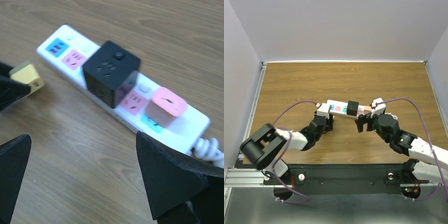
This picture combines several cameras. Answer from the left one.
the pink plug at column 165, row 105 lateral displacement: 0.099 m to the right
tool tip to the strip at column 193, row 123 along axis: 0.072 m
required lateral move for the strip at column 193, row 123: right
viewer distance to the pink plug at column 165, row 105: 0.226 m
